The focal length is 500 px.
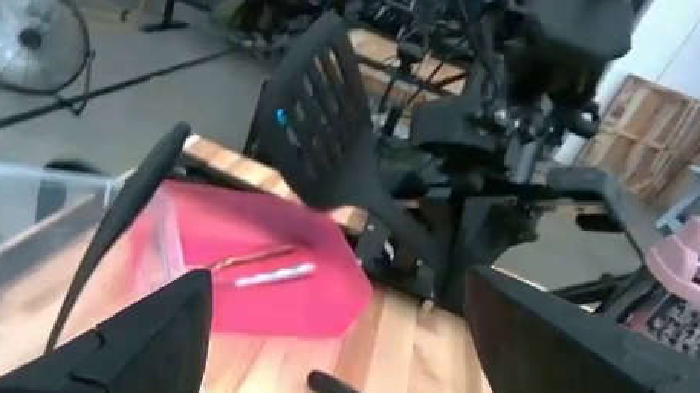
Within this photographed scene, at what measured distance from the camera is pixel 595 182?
1.019 ft

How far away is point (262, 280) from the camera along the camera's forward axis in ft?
1.913

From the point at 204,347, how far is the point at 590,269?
3490 mm

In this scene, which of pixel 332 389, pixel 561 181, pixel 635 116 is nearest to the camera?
pixel 561 181

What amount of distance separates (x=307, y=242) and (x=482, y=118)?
0.393m

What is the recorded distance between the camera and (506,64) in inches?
14.43

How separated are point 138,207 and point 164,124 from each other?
2.622 meters

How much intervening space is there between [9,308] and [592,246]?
12.153 ft

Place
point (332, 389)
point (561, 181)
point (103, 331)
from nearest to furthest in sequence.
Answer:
point (103, 331) → point (561, 181) → point (332, 389)

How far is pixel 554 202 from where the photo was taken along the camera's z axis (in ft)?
1.115

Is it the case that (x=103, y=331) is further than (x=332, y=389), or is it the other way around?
(x=332, y=389)

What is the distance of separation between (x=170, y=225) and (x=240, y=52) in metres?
4.544

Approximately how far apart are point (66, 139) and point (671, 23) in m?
4.437

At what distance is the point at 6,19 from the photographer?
2268 millimetres

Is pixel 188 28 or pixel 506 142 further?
pixel 188 28

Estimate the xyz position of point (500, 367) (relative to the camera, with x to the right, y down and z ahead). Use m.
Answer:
(0.028, 0.032, 0.095)

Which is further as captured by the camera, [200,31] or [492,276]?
[200,31]

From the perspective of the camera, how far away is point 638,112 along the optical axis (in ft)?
14.953

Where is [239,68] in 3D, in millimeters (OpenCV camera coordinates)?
(-950, -1095, 4163)

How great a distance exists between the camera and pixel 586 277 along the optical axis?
10.075ft

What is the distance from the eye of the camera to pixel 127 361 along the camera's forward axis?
61 mm

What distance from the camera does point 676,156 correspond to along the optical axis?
459.3 centimetres

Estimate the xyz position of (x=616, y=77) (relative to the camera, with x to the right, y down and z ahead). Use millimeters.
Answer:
(2281, -1026, 4506)
